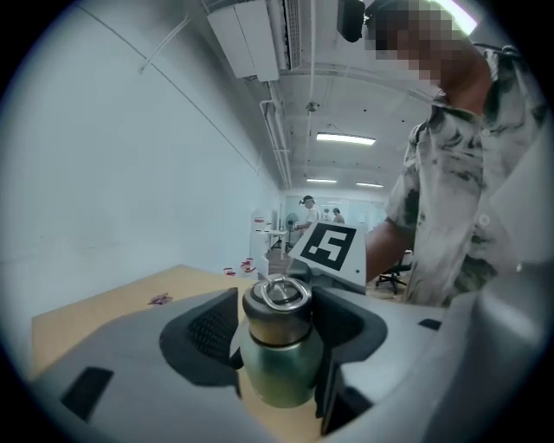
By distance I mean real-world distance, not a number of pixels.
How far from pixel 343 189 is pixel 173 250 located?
625.5 cm

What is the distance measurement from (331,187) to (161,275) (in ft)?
20.197

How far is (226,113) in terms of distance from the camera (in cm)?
130.7

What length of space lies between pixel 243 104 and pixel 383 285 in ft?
13.558

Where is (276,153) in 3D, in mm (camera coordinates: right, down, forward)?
(5, -1672, 2926)

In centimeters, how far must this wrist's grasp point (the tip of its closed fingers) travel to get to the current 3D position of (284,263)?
345.6

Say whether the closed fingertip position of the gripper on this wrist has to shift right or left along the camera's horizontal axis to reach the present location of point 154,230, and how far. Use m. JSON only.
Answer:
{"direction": "left", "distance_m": 0.816}

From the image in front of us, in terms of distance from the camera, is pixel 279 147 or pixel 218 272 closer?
pixel 218 272

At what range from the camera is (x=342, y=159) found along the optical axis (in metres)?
4.579

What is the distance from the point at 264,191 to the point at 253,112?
1879mm

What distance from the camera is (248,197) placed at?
238.2cm

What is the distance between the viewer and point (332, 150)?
4073 mm

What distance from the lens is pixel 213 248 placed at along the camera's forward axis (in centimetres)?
137.6

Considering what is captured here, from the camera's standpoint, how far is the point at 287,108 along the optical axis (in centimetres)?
231.9

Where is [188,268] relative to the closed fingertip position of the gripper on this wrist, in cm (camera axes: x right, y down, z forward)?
(-65.7, 28.5, 71.8)

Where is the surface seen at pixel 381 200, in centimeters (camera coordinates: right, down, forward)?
(496.4, -106.9, 516.6)

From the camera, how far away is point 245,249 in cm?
233.0

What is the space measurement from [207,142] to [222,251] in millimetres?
1260

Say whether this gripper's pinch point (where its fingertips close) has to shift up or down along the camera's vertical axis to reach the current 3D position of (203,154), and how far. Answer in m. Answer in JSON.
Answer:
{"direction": "up", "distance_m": 0.724}

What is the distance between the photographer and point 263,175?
3220 mm

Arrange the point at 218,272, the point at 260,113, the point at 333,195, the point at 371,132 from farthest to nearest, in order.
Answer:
the point at 333,195 > the point at 371,132 > the point at 260,113 > the point at 218,272

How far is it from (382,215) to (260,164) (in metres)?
5.835

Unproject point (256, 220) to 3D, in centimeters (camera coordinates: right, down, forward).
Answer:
(-39.4, -5.2, 258.9)

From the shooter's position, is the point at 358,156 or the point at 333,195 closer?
the point at 358,156

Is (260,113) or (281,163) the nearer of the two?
(260,113)

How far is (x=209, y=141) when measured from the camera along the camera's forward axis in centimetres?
114.3

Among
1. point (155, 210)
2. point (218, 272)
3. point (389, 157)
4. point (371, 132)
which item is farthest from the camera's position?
point (389, 157)
